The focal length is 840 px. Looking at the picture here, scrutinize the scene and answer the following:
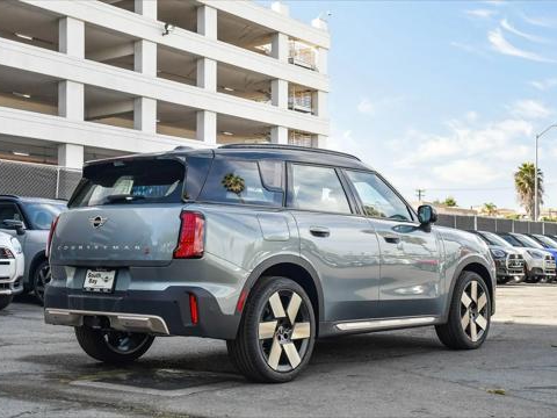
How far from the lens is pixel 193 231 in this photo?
594 centimetres

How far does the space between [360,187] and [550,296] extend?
12459mm

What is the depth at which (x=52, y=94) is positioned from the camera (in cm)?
4293

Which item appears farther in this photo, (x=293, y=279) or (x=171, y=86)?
(x=171, y=86)

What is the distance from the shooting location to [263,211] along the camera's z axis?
21.3 ft

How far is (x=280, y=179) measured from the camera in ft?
22.4

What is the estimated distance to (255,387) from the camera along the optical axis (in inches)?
240

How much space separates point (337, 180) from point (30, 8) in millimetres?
33044

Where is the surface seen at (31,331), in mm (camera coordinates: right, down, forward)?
(-2839, 1410, 9677)

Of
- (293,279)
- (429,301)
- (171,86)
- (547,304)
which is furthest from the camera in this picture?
(171,86)

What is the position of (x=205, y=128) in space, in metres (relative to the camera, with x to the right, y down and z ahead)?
(-3.95, -4.39, 45.94)

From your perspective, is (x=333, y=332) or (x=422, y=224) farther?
(x=422, y=224)

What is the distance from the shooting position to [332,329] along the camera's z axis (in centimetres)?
685

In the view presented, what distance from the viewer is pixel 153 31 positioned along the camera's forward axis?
4264 cm

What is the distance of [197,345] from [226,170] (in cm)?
273

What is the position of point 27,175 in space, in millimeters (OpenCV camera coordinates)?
(-5795, -763, 19384)

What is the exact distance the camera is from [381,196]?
792 cm

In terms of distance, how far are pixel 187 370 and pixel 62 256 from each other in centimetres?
137

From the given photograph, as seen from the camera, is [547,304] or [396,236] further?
[547,304]

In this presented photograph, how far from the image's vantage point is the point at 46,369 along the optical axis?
22.1 feet

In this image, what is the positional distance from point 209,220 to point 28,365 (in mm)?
2188

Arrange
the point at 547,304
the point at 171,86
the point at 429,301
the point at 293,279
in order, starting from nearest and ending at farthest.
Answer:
the point at 293,279
the point at 429,301
the point at 547,304
the point at 171,86

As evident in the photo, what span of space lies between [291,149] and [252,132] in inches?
1850
